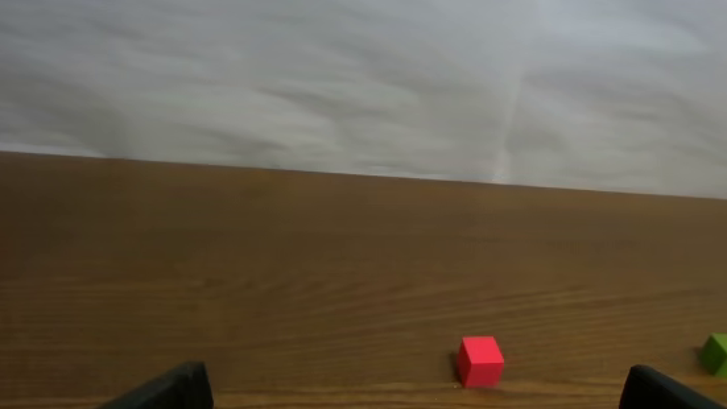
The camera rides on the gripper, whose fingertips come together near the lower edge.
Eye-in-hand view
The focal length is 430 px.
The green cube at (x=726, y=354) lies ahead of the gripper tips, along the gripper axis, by 0.212 m.
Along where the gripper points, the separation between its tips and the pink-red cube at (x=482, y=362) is 0.168 m.
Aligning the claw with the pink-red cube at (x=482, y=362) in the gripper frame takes 0.047 m to the right and 0.148 m down.
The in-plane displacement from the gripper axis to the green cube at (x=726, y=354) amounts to 0.261 m to the right and 0.176 m down.
